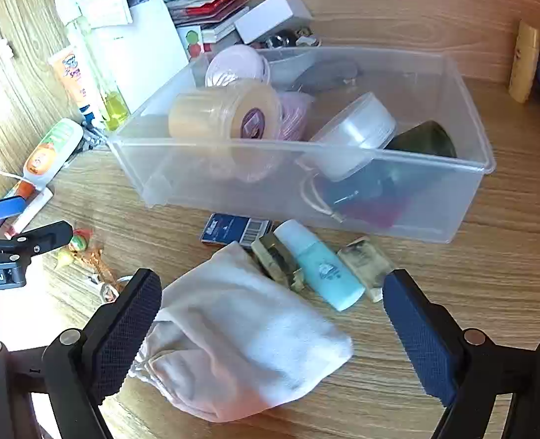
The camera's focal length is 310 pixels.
Input: What's the range from the camera to the spot at pixel (289, 158) in centimetres? Leave out the unit.
Output: 16.6
Input: What's the range from the camera to the spot at pixel (124, 170) in centimetres? Leave out the unit.
Output: 22.6
Input: What's the range from the camera to the spot at pixel (221, 332) in centimetres? Leave out the unit.
Output: 13.7
Input: What's the range from the camera to the spot at pixel (283, 64) in centimetres? Leave out the unit.
Output: 27.6
Input: What's the range from the camera to the spot at pixel (527, 275) in centimetres? Leave out the unit.
Output: 15.0
Input: What's the range from the camera to the spot at pixel (359, 195) in centimetres? Leave out the unit.
Output: 17.4
